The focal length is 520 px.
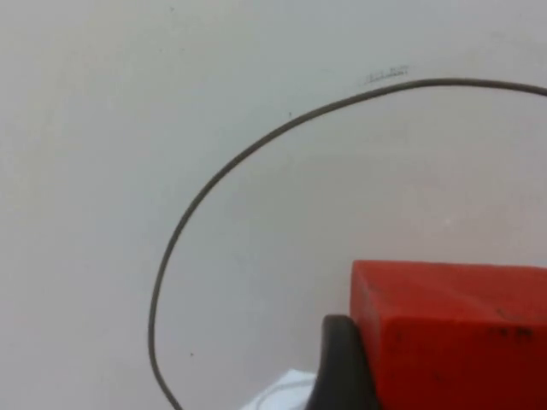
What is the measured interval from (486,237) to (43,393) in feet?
0.43

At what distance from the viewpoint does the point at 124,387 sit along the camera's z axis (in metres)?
0.15

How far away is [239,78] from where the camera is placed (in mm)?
141

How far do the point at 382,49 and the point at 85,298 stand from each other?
0.349ft

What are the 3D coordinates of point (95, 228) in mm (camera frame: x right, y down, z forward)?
(-49, 2, 146)

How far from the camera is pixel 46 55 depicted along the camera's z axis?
14.4 centimetres

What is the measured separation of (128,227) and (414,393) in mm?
90

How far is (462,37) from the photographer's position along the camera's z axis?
0.454 ft

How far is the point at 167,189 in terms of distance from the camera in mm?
144

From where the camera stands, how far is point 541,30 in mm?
137

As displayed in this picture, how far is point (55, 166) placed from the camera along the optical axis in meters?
0.15

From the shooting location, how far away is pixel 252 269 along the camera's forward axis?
14.4 centimetres

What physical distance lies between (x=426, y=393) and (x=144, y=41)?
11.2 cm

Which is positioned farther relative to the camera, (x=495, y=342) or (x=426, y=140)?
(x=426, y=140)

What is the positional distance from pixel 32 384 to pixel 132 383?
0.096 ft

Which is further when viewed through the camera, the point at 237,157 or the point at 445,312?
the point at 237,157

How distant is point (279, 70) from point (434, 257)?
66 mm

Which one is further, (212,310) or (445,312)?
(212,310)

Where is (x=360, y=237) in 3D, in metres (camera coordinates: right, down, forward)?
(0.024, 0.005, 0.142)

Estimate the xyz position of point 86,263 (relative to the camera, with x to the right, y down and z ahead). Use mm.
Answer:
(-52, 12, 147)

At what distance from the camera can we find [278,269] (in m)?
0.14
